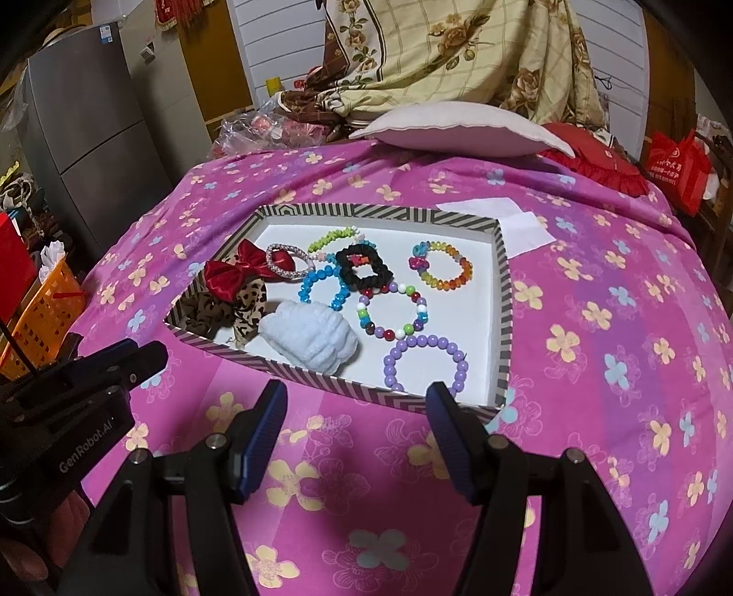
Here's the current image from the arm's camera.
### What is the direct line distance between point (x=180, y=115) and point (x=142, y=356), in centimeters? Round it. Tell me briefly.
From point (x=180, y=115) to point (x=142, y=356) it is 173 cm.

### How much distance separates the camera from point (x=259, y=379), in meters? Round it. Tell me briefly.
From the lens, point (x=259, y=379) is about 0.24 m away.

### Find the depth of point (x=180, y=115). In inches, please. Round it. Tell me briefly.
The camera is separated from point (x=180, y=115) by 42 in.

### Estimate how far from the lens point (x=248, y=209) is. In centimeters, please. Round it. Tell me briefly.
Point (x=248, y=209) sits 43 cm from the camera.

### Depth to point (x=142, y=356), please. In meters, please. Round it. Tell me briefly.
Measured from the camera, point (x=142, y=356) is 0.13 m away.

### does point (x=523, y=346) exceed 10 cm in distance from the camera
yes

